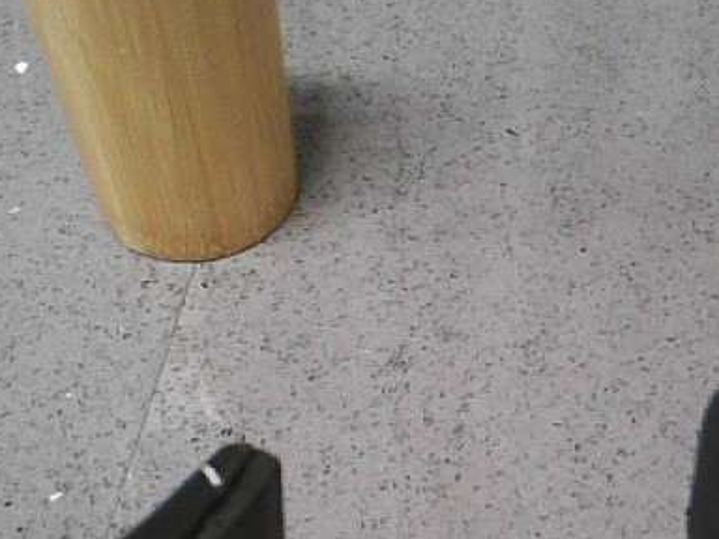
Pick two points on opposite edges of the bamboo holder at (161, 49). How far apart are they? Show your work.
True span ≈ 7.6 cm
Edges: (44, 54), (281, 39)
Apparent span = sqrt((281 - 44)^2 + (54 - 39)^2) = 237 px
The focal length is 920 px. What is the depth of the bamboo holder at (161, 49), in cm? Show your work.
Distance from the camera = focal length * true span / apparent span = 920 * 7.6 / 237 = 29.5 cm
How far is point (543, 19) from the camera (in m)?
0.479
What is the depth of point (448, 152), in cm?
41.3
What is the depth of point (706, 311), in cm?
35.9
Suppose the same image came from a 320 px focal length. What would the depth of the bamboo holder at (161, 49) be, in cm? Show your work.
Distance from the camera = focal length * true span / apparent span = 320 * 7.6 / 237 = 10.3 cm
